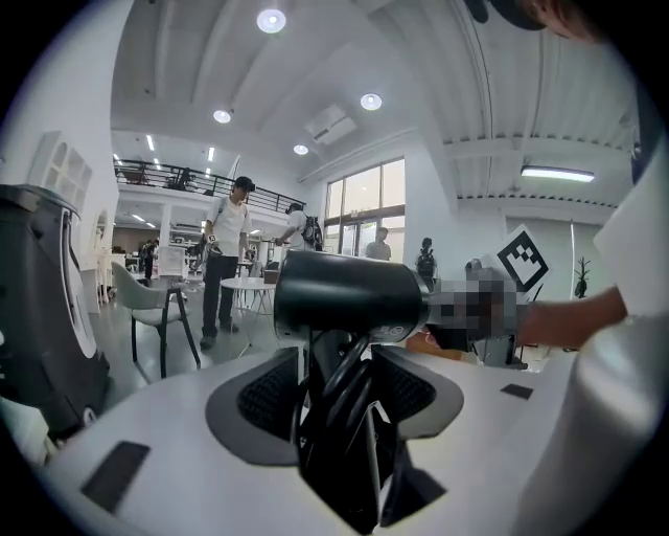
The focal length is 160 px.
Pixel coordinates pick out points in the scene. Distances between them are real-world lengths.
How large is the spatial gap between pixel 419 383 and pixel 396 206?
4593 mm

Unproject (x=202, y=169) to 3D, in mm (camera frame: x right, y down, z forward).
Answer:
(-4160, -3287, 3681)

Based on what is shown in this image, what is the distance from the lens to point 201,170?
12.095ft

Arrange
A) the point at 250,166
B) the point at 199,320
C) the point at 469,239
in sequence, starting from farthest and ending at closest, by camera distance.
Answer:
1. the point at 250,166
2. the point at 469,239
3. the point at 199,320

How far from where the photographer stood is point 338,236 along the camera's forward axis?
5.323 m

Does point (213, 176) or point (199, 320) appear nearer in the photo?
point (199, 320)

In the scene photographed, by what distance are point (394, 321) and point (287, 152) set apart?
6.515m

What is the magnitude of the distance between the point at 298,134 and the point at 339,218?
3.064 metres

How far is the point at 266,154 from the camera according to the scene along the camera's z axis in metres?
4.469

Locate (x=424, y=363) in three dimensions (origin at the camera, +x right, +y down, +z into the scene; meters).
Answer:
(0.052, 0.051, 0.073)

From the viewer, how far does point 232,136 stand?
3.473 meters

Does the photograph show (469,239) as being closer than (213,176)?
Yes

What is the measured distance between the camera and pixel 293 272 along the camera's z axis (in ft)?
0.349

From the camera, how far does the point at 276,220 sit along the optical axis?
522.9cm

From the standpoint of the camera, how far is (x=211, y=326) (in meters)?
1.296

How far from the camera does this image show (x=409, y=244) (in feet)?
11.517

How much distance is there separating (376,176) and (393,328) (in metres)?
5.260
